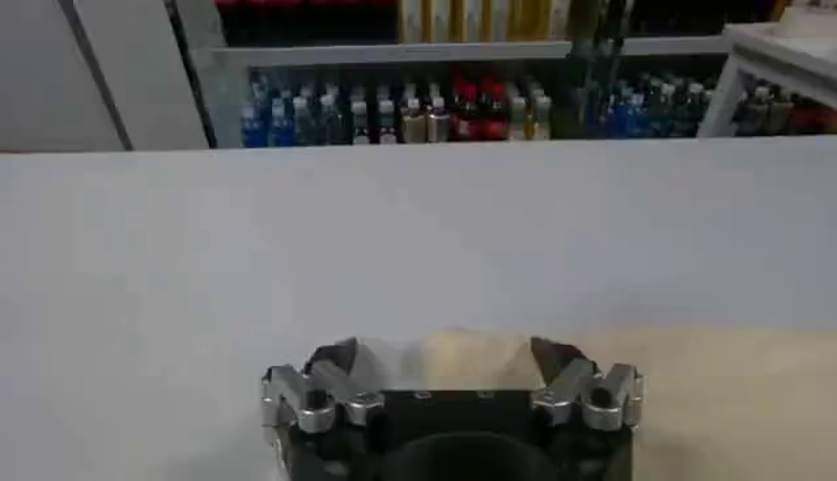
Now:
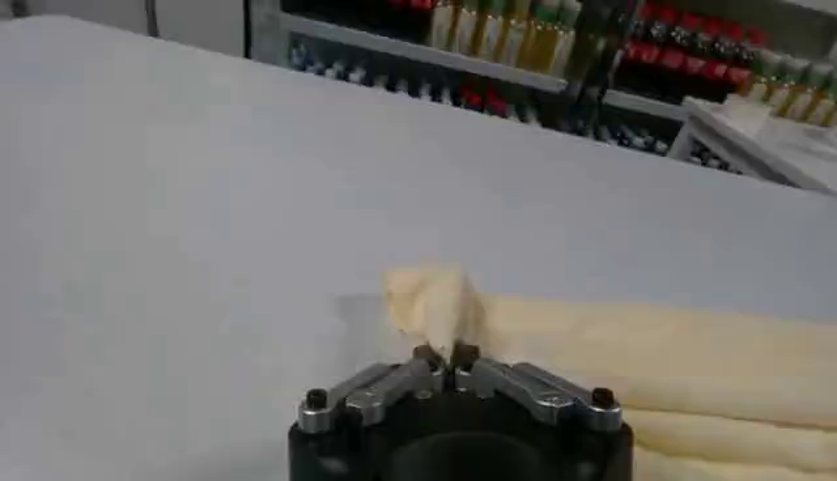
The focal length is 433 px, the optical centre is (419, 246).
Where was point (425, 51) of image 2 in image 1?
[401, 50]
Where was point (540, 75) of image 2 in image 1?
[539, 42]
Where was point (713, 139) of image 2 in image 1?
[772, 67]
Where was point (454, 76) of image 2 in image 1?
[440, 67]
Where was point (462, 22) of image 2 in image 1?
[435, 6]
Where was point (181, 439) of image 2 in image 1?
out of view
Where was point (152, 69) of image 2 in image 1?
[20, 216]
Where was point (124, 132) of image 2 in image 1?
out of view
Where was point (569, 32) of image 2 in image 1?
out of view
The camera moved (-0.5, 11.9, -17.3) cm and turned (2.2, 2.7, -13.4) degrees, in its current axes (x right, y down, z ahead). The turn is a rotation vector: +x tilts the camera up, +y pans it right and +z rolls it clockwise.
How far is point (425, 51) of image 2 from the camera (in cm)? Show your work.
In image 1: (401, 50)
Lens distortion: small
Corrected for the turn = (401, 50) rotated by (-2.2, -2.7, 13.4) degrees = (424, 68)
Shift in y = 68 - 51 = 17 px
Pixels from centre = 68 - 246 = -178 px
Depth = (focal length * move down - pixels from centre * move ahead) / shift = (433 * 11.9 - (-178) * (-17.3)) / 17 = (5152.7 - 3079.4) / 17 = 2073.3 / 17 = 122.0 cm
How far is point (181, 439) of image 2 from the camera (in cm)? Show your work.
In image 1: out of view, so can't triangulate
Depth by eye: about 17.6 cm
